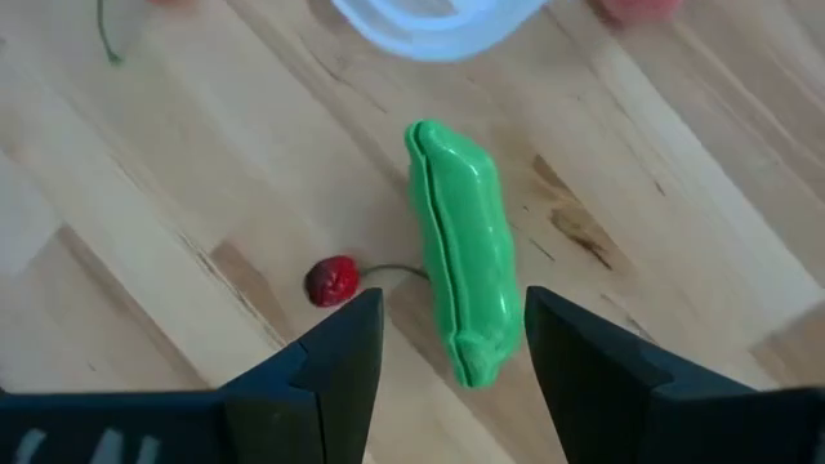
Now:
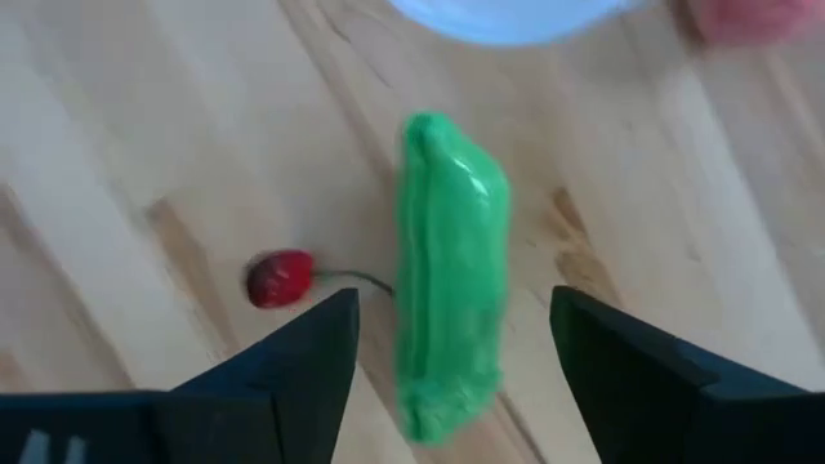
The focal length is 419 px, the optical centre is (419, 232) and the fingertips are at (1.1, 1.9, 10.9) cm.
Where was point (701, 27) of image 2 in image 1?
[613, 12]
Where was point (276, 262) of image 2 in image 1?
[326, 267]
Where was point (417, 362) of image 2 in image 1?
[455, 318]
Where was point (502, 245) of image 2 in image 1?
[501, 213]
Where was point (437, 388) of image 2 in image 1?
[476, 336]
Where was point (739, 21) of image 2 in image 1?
[638, 2]
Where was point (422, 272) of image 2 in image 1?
[444, 247]
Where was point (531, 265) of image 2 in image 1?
[530, 226]
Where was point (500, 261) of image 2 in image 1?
[504, 225]
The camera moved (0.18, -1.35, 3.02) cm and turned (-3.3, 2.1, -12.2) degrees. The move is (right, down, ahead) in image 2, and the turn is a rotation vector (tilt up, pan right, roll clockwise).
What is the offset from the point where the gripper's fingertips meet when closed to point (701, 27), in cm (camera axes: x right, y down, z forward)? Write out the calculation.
Same point in image 1: (613, 12)
Lens distortion: small
Without the rotation = (613, 12) rotated by (3.3, -2.1, 12.2) degrees = (645, 30)
Parallax in x = 645 - 701 = -56 px
Pixels from centre = 645 - 419 = 226 px
Depth = (focal length * move right - pixels from centre * move ahead) / parallax = (419 * 0.18 - 226 * 3.02) / (-56) = (75.42 - 682.52) / (-56) = -607.1 / (-56) = 10.8 cm
Right of the camera = (x - centre x) * depth / focal length = (701 - 419) * 10.8 / 419 = 7.3 cm
Down from the camera = (y - centre y) * depth / focal length = (27 - 232) * 10.8 / 419 = -5.3 cm
From the fingertips = (right, down, depth) - fingertips = (7.3, -5.3, 10.8) - (1.1, 1.9, 10.9) = (6.2, -7.2, -0.1) cm
Between the fingers? no
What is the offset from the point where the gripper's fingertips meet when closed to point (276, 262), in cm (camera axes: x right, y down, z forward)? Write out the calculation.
Same point in image 1: (326, 267)
Lens distortion: small
Without the rotation = (326, 267) rotated by (3.3, -2.1, 12.2) degrees = (307, 221)
Parallax in y = 221 - 262 = -41 px
Pixels from centre = 221 - 232 = -11 px
Depth = (focal length * move down - pixels from centre * move ahead) / parallax = (419 * (-1.35) - (-11) * 3.02) / (-41) = (-565.65 - (-33.22)) / (-41) = -532.43 / (-41) = 13.0 cm
Right of the camera = (x - centre x) * depth / focal length = (276 - 419) * 13.0 / 419 = -4.4 cm
Down from the camera = (y - centre y) * depth / focal length = (262 - 232) * 13.0 / 419 = 0.9 cm
From the fingertips = (right, down, depth) - fingertips = (-4.4, 0.9, 13.0) - (1.1, 1.9, 10.9) = (-5.5, -1.0, 2.1) cm
Between the fingers? no
